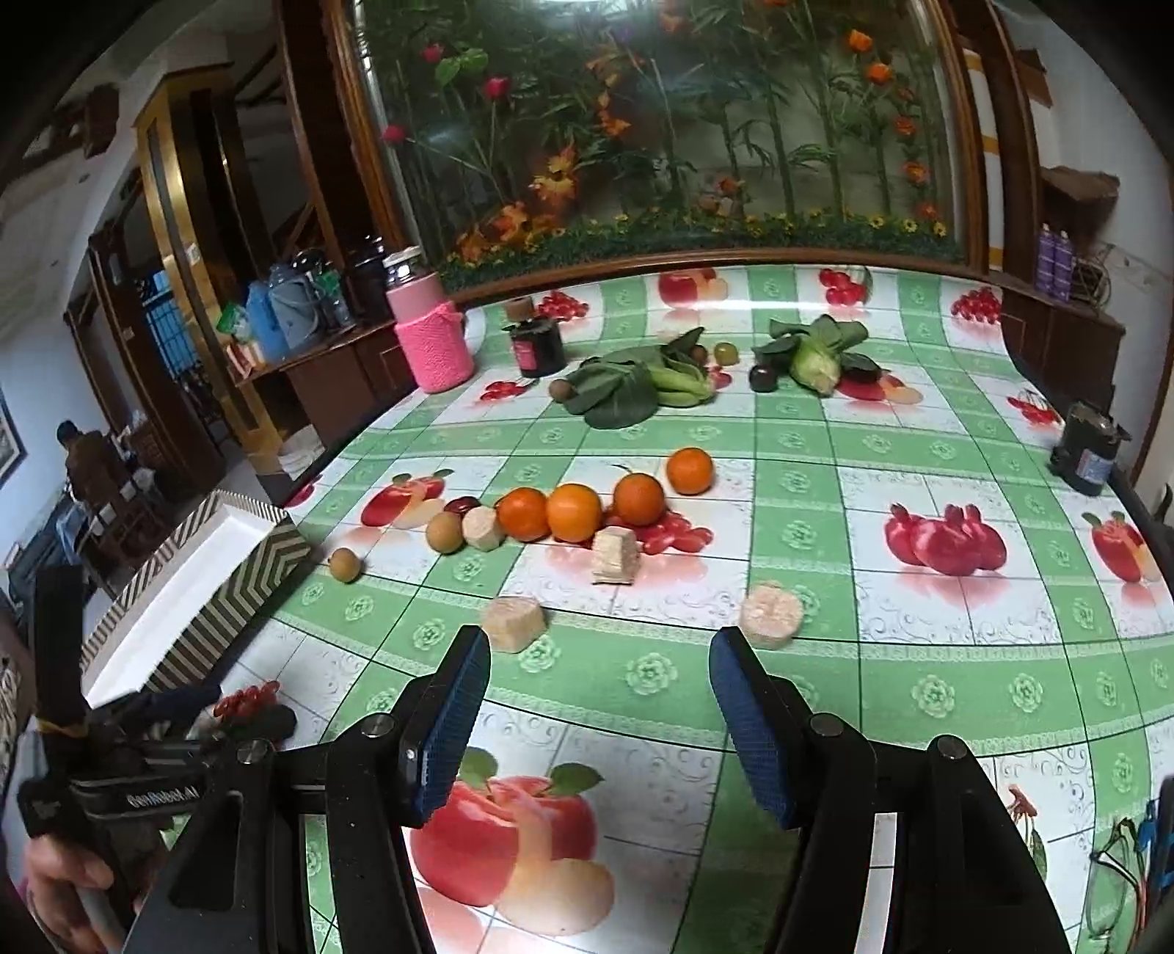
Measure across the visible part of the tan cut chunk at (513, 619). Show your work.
Real span ~ 2.9 cm
Edge pixels: (513, 596), (513, 652)
Apparent span = 652 - 596 = 56 px
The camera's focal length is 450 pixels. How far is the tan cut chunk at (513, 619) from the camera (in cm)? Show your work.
Depth = focal length * real span / apparent span = 450 * 2.9 / 56 = 23.3 cm
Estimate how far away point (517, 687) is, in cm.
20.7
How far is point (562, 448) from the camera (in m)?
0.364
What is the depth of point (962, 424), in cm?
28.7
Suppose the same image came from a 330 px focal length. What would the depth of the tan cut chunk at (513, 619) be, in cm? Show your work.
Depth = focal length * real span / apparent span = 330 * 2.9 / 56 = 17.1 cm
